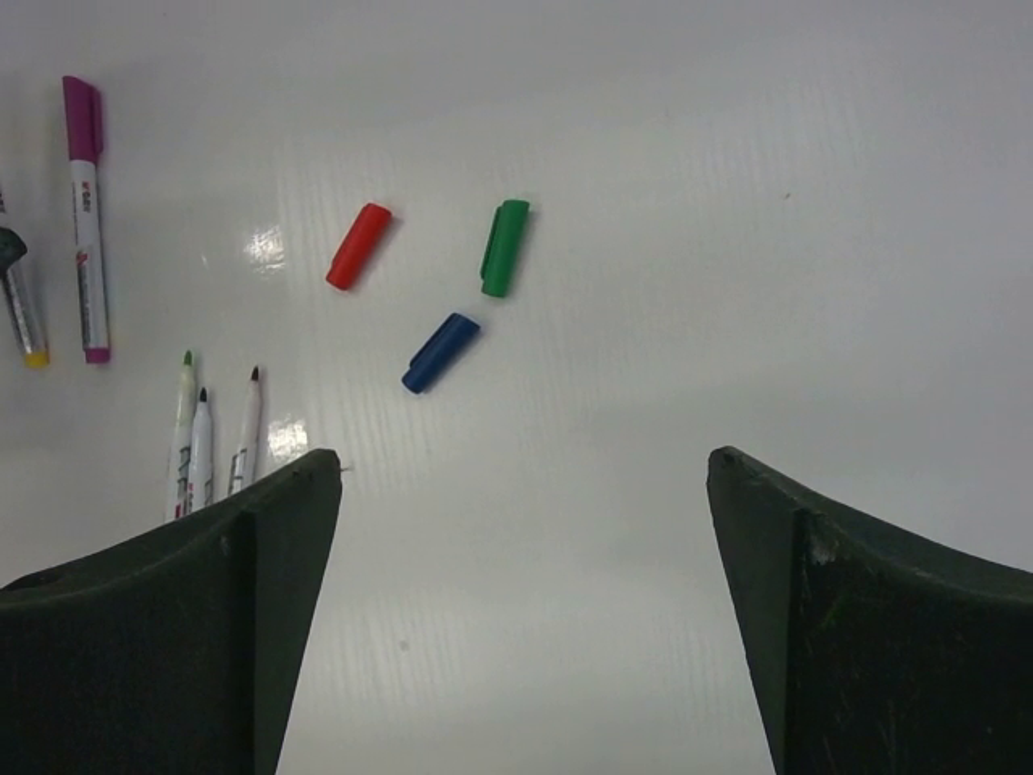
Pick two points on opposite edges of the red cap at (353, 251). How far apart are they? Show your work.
True size: about 4.1 cm
Opposite edges: (334, 286), (380, 206)
Size in the image = sqrt((380 - 334)^2 + (286 - 206)^2) = 92 px
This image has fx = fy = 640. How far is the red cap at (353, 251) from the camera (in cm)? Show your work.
Distance from the camera = focal length * true size / size in the image = 640 * 4.1 / 92 = 28.5 cm
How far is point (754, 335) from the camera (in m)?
0.261
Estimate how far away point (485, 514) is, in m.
0.283
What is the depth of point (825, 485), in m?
0.257
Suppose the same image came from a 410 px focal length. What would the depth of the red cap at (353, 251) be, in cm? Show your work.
Distance from the camera = focal length * true size / size in the image = 410 * 4.1 / 92 = 18.3 cm
